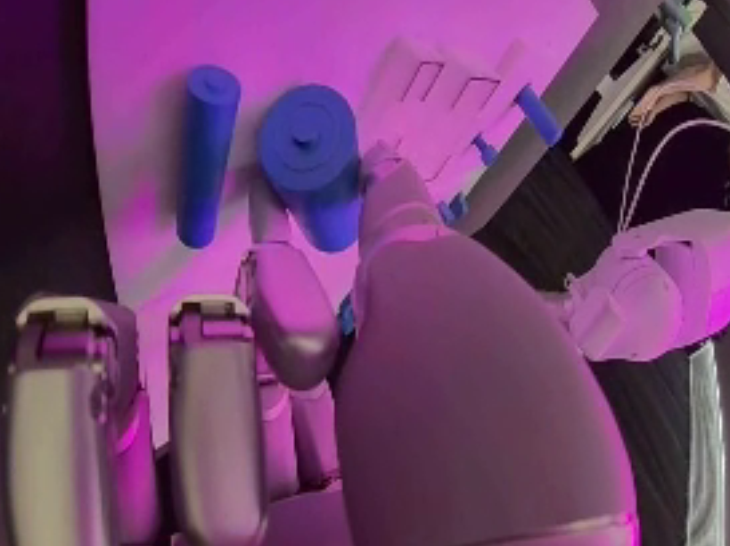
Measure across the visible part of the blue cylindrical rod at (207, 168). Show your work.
Physical size ≈ 4.8 cm
Edges: (202, 248), (214, 69)
Size in pixels = √((214 - 202)² + (248 - 69)²) = 179 px
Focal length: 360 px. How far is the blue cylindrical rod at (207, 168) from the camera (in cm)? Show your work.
Depth = focal length × physical size / size in pixels = 360 × 4.8 / 179 = 9.7 cm
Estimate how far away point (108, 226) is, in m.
0.10
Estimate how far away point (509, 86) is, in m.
0.23
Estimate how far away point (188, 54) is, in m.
0.08
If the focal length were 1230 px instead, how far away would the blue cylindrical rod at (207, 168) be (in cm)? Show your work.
Depth = focal length × physical size / size in pixels = 1230 × 4.8 / 179 = 33.0 cm
